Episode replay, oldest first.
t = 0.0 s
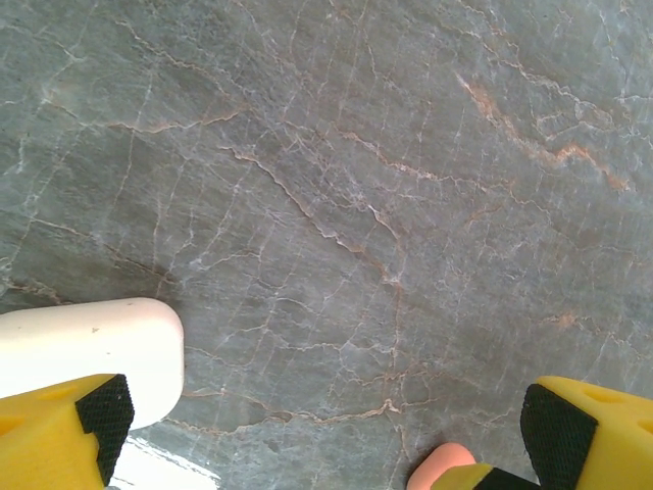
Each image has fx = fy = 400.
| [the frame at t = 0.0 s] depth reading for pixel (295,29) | 15.2 cm |
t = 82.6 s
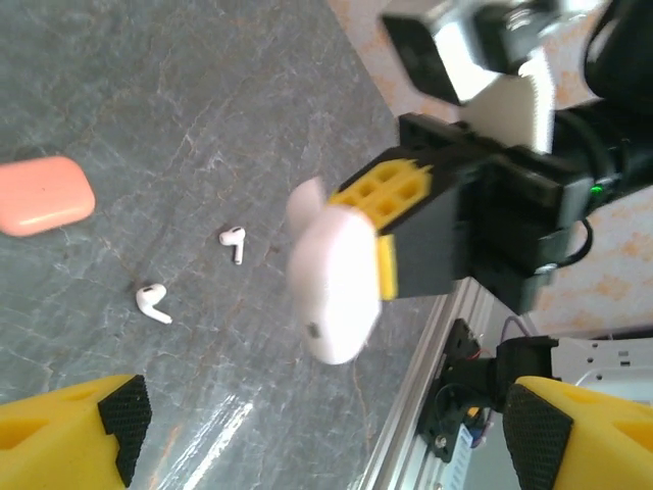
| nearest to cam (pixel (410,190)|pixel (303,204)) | pixel (303,204) |
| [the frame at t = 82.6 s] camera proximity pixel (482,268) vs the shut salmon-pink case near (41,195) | pixel (482,268) |
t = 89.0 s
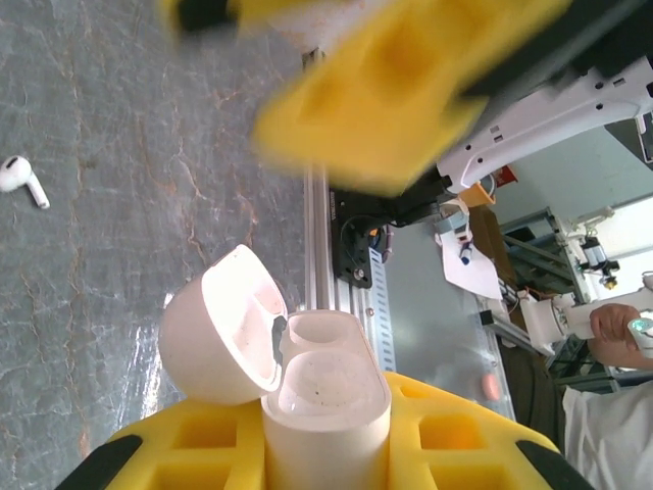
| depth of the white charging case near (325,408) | 6.4 cm |
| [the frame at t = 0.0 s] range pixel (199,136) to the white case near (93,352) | 7.9 cm |
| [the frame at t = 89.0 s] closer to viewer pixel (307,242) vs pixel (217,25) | pixel (217,25) |
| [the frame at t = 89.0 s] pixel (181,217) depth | 33.1 cm |
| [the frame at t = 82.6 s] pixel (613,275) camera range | 67.3 cm |
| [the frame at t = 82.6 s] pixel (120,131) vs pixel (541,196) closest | pixel (541,196) |
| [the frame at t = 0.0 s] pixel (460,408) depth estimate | 23.6 cm |
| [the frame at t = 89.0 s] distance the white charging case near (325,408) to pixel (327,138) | 4.7 cm |
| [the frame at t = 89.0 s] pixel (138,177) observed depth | 31.2 cm |
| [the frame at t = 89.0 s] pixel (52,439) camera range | 21.4 cm |
